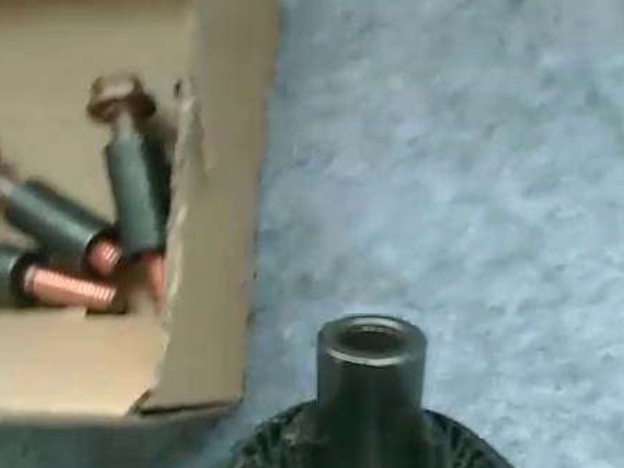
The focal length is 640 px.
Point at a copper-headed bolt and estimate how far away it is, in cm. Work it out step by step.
Location: (74, 234)
Edges: (14, 225), (41, 182)
Apparent size = √((41 − 14)² + (225 − 182)²) = 51 px
Actual size ≈ 1.6 cm
Depth = focal length × actual size / apparent size = 640 × 1.6 / 51 = 20.1 cm
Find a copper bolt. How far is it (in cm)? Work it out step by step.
Location: (50, 287)
Edges: (23, 280), (121, 305)
Apparent size = √((121 − 23)² + (305 − 280)²) = 101 px
Actual size ≈ 3.2 cm
Depth = focal length × actual size / apparent size = 640 × 3.2 / 101 = 20.3 cm
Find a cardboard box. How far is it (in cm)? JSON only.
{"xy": [27, 31], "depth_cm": 22.6}
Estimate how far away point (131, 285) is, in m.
0.207
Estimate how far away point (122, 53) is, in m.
0.217
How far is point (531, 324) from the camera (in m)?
0.180
